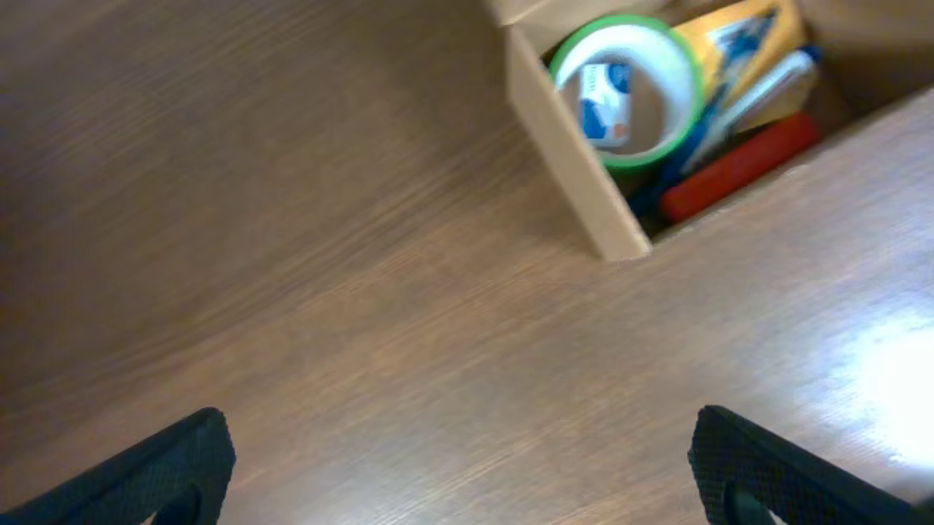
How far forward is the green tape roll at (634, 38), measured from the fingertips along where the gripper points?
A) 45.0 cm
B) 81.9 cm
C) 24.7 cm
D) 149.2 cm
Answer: C
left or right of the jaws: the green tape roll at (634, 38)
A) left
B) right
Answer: B
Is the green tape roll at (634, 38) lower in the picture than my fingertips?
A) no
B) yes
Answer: A
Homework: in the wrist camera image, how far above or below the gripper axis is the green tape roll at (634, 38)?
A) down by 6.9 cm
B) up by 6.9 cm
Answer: B
